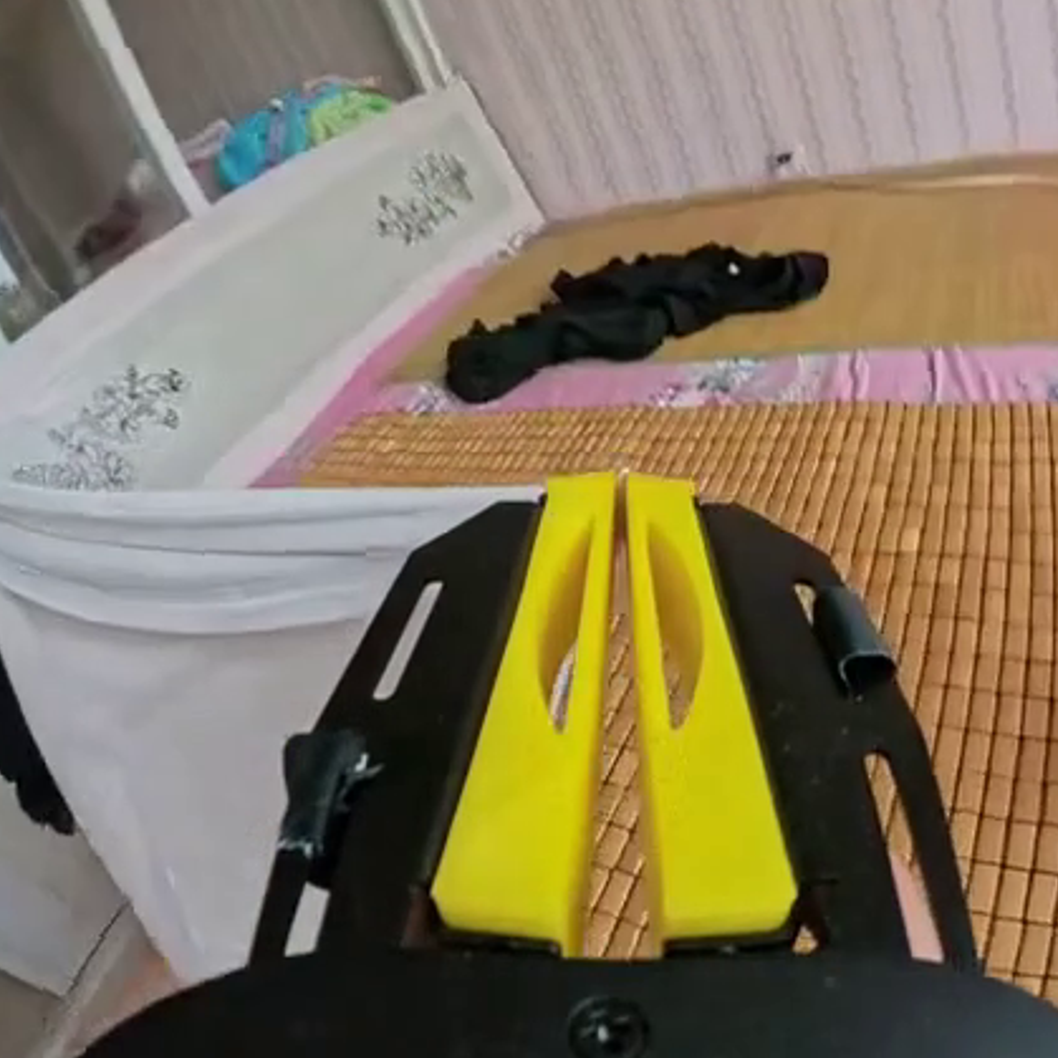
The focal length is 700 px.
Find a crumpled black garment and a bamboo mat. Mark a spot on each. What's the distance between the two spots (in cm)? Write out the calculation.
Crumpled black garment: pixel (630, 301), depth ≈ 128.4 cm
Bamboo mat: pixel (1039, 655), depth ≈ 55.6 cm
Gap in the image plane ≈ 59.7 cm
Depth gap = 128.4 − 55.6 = 72.8 cm
Straight-line distance = √(gap in the image plane² + depth gap²) = √(59.7² + 72.8²) = 94.1 cm
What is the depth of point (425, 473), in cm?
115.2
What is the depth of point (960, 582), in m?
0.650
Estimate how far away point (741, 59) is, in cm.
158.0
